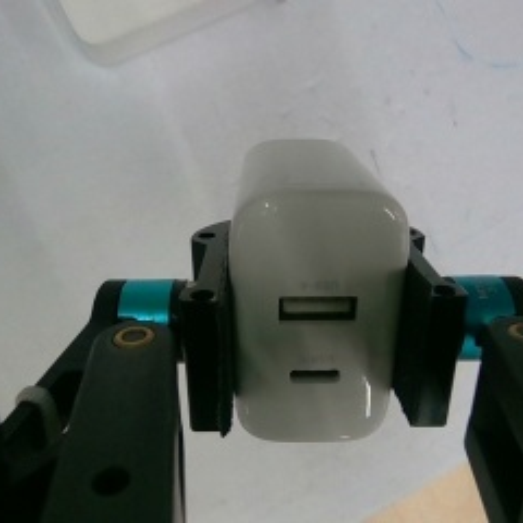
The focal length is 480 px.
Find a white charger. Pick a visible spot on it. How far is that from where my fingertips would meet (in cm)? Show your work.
Where the fingertips would meet: pixel (293, 288), depth ~ 11.2 cm
White charger: pixel (319, 245), depth ~ 8.6 cm
Forward = object depth - fingertip depth = 8.6 - 11.2 = -2.6 cm
Right of the fingertips ~ 0.3 cm
Down from the fingertips ~ -0.9 cm
Distance = sqrt(forward**2 + right**2 + down**2) = sqrt((-2.6)**2 + 0.3**2 + (-0.9)**2) = 2.8 cm
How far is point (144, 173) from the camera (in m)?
0.22
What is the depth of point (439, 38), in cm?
23.8
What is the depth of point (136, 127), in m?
0.22
